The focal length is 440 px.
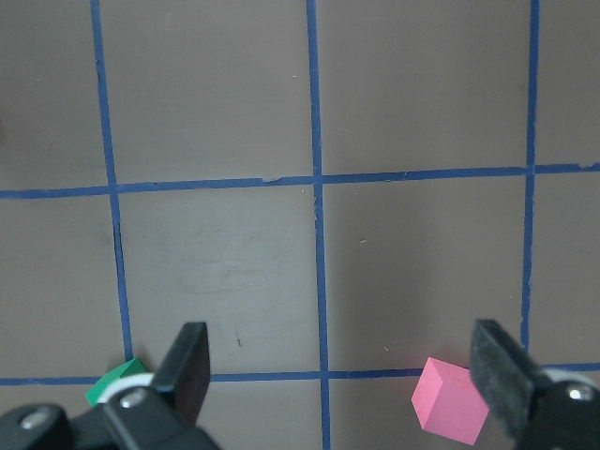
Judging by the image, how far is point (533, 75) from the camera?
476mm

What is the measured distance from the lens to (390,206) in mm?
500

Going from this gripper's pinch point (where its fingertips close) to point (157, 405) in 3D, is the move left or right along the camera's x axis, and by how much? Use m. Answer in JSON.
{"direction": "left", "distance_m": 0.045}

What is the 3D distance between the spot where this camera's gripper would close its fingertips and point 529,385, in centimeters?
6.7

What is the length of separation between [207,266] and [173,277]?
0.140 feet

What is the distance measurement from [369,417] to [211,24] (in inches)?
19.40

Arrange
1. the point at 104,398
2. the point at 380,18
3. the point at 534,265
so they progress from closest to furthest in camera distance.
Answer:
the point at 104,398 → the point at 380,18 → the point at 534,265

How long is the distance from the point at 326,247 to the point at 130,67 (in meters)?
0.299

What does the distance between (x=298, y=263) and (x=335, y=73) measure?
0.218 metres

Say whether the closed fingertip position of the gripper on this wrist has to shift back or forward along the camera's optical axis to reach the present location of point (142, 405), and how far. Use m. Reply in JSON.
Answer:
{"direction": "back", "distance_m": 0.063}

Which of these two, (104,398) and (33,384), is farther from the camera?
(33,384)

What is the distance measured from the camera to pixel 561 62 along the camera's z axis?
473 millimetres

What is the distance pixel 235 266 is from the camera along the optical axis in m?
0.515

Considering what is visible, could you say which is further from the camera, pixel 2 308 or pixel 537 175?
pixel 2 308

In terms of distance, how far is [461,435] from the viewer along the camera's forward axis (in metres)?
0.469

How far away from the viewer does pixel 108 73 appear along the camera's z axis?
0.488 metres

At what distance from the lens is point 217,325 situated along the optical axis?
0.525 metres

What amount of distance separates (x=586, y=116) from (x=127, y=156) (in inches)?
20.27

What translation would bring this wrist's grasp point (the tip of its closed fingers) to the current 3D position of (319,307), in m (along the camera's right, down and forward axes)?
(0.002, 0.060, 0.359)

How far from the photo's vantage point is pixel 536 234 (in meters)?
0.499

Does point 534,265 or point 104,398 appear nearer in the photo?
point 104,398

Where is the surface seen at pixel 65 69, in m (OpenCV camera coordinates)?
(-0.271, -0.172, 0.489)

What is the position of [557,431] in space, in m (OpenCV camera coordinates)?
(0.047, 0.039, 0.081)

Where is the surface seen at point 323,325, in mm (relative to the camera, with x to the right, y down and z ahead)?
(19, 122, 522)

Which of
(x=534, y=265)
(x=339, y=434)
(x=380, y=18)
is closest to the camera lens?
(x=380, y=18)

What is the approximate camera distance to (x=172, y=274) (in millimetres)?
518
